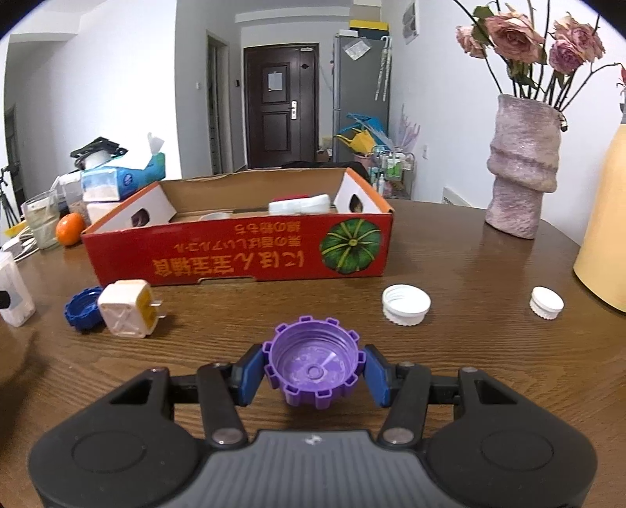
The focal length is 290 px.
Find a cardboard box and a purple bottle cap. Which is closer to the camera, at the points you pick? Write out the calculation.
Cardboard box: at (238, 250), depth ~ 26.4 cm
Purple bottle cap: at (313, 361), depth ~ 14.2 cm
Comparison: 14.2 < 26.4
Answer: purple bottle cap
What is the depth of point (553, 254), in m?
0.362
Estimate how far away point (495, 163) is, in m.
0.392
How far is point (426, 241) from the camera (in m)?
0.378
